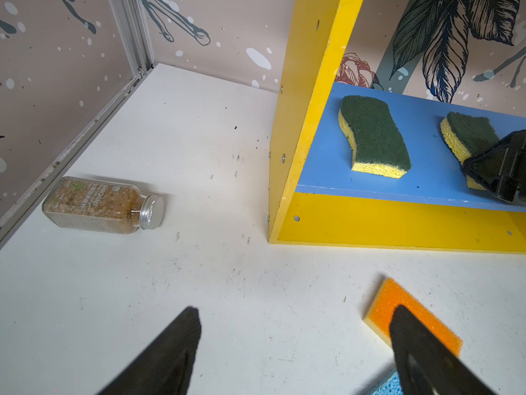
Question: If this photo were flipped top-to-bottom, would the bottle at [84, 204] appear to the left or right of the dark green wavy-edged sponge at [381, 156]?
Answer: left

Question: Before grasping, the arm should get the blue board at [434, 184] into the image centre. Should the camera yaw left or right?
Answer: right

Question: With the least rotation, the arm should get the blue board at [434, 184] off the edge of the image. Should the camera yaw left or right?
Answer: left

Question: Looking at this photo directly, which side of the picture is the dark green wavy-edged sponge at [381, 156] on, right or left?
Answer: right

